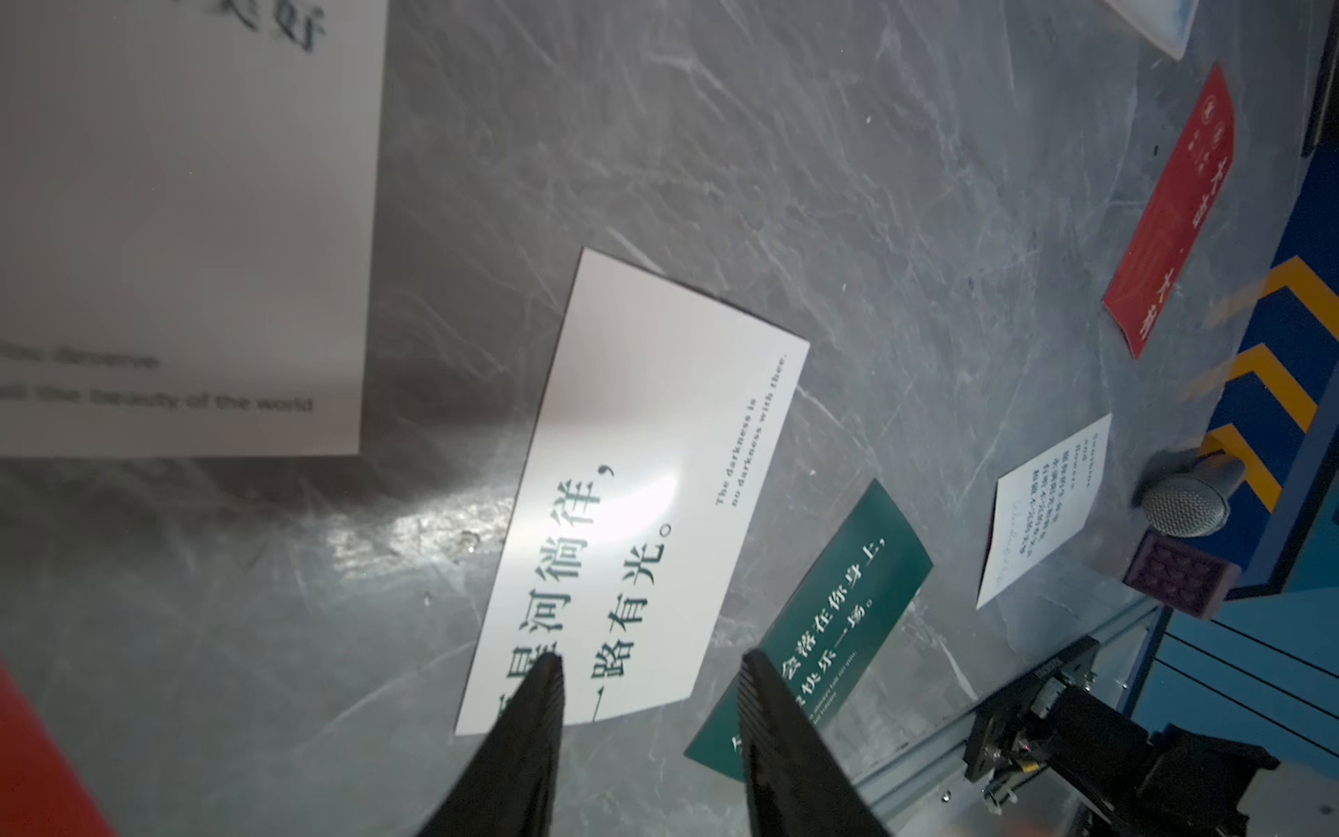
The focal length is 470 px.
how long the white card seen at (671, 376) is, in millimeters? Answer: 146 mm.
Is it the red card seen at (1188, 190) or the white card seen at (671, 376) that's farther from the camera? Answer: The red card.
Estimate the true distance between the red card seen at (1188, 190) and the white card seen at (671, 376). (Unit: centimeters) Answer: 38.1 cm.
